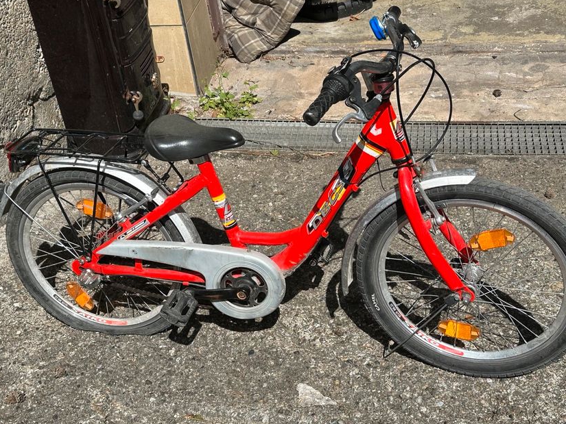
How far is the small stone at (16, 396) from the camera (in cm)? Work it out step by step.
Endpoints: (5, 398), (25, 396)
Real size ≈ 9.0 cm
Apparent size = √((25 − 5)² + (398 − 396)²) = 20 px
Focal length ≈ 690 px
Depth = focal length × real size ÷ apparent size = 690 × 9.0 ÷ 20 = 310.5 cm
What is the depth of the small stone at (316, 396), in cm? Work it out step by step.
Endpoints: (298, 383), (334, 405)
Real size ≈ 18.0 cm
Apparent size = √((334 − 298)² + (405 − 383)²) = 42 px
Depth = focal length × real size ÷ apparent size = 690 × 18.0 ÷ 42 = 295.7 cm
